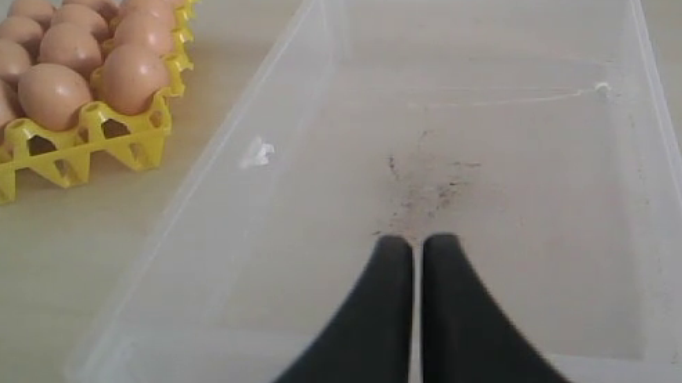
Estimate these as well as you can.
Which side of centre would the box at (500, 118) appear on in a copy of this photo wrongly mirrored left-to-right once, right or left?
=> left
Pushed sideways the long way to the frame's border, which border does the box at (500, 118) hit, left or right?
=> left
